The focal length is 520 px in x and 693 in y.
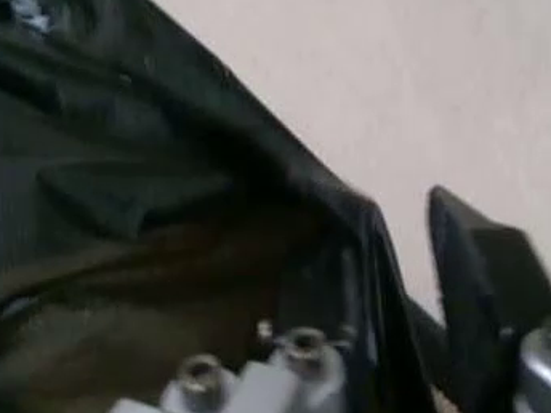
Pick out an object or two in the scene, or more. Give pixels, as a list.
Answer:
- garbage bag (64, 202)

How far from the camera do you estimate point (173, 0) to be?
0.457 m

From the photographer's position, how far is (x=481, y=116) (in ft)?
1.095

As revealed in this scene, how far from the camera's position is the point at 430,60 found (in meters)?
0.339

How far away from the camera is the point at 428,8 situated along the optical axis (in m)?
0.325

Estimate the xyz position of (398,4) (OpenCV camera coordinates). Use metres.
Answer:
(0.081, -0.100, 0.335)

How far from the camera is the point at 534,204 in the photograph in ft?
1.109

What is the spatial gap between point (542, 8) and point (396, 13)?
9.3cm

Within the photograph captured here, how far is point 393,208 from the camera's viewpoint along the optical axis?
0.418m

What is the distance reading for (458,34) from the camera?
1.048 ft

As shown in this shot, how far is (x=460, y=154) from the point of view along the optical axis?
1.170ft

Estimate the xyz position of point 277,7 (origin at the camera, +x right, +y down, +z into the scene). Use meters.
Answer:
(0.002, -0.113, 0.394)

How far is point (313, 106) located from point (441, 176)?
11.0 centimetres
